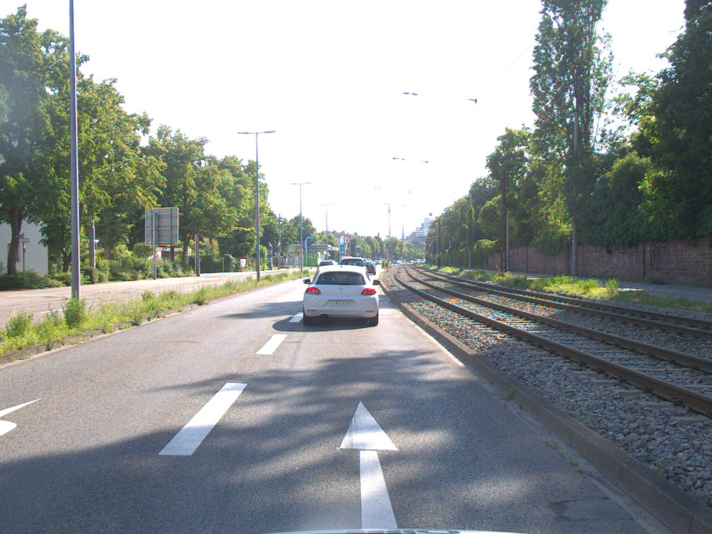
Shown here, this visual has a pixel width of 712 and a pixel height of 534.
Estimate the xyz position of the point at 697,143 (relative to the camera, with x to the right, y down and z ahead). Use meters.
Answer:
(13.56, -4.68, 28.35)

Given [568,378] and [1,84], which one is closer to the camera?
[568,378]

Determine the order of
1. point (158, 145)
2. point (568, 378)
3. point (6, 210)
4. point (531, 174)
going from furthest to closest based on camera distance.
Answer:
point (158, 145) → point (531, 174) → point (6, 210) → point (568, 378)

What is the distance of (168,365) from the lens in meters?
10.1

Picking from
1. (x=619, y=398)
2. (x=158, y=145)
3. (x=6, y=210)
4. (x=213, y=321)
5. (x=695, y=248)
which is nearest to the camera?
(x=619, y=398)

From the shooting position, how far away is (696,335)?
12.0 meters

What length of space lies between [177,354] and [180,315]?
7.49m

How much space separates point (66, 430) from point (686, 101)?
28.3 m

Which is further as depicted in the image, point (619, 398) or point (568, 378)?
point (568, 378)

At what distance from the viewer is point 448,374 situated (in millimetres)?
9256

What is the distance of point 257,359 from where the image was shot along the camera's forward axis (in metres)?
10.5

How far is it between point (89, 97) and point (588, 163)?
29.7m

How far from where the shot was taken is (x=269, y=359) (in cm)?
1069

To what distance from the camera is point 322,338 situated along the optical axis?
1344 centimetres

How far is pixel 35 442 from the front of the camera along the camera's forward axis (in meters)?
5.86

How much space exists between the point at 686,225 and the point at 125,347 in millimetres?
24553

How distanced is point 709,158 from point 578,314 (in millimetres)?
14888

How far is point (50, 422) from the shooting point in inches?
259

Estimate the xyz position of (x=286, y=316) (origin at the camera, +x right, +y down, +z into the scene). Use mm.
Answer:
(-1733, 1180, 17972)

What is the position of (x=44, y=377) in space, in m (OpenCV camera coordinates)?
(-3.94, 1.32, 9.12)

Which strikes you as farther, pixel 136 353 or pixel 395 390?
pixel 136 353

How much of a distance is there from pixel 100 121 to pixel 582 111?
102 feet

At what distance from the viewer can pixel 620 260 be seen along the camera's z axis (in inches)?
1570
